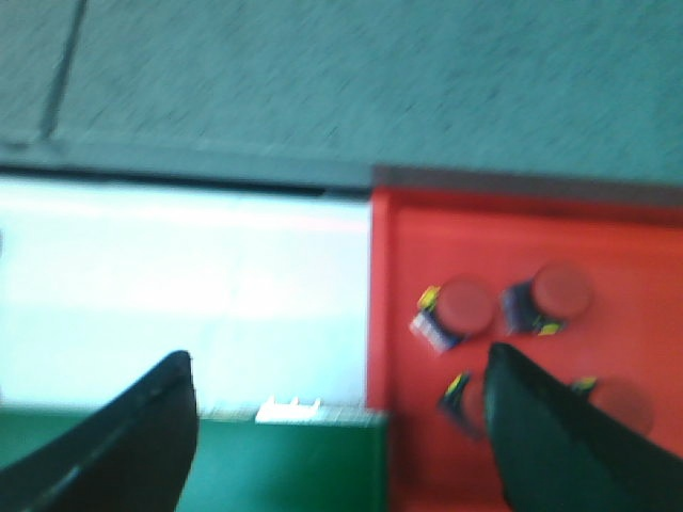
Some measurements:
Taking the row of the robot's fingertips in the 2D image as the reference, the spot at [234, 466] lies below it.
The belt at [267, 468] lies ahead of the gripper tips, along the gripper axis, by 6 inches.
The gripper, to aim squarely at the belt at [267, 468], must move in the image down.
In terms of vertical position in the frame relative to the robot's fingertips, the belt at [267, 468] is further down.
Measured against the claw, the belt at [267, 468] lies left.
